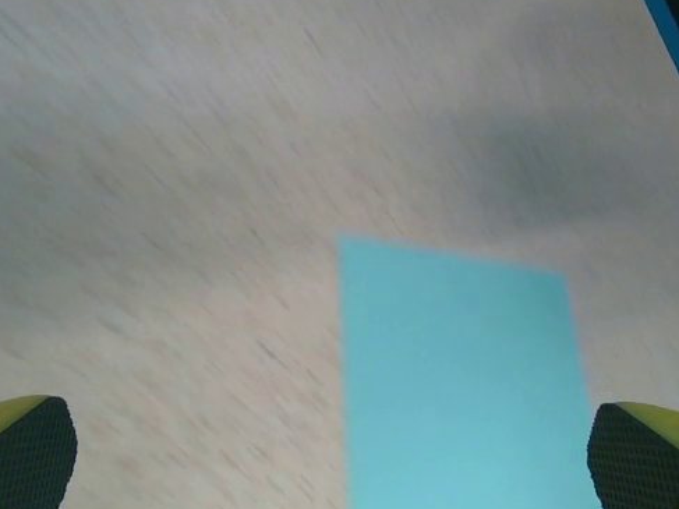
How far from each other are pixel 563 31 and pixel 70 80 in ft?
1.491

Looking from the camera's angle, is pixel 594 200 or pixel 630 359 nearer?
pixel 630 359

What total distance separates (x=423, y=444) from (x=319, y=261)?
11.2 cm

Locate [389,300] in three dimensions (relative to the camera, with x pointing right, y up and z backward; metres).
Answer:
(0.028, -0.026, -0.314)

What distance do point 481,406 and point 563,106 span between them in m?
0.287

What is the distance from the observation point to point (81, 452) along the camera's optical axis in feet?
0.704

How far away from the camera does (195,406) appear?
0.795ft

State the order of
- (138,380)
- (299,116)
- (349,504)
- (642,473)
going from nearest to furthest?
(642,473) < (138,380) < (349,504) < (299,116)

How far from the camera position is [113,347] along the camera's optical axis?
232 millimetres

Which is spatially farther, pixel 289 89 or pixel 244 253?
pixel 289 89

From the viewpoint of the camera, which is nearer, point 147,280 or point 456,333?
point 147,280

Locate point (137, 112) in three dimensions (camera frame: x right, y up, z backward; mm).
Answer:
(-103, 72, -269)

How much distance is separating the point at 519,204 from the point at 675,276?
188mm

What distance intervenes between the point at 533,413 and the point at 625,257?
181 mm

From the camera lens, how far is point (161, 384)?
0.778ft

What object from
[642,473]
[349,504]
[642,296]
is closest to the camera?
[642,473]

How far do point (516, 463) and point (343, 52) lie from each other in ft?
0.910

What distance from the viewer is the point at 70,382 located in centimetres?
21.9

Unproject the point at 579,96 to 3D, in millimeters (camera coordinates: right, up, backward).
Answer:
(218, 144, -492)

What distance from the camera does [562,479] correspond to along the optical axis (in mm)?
340

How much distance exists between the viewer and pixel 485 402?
12.91 inches

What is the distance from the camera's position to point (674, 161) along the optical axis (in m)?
0.546

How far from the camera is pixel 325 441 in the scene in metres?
0.269
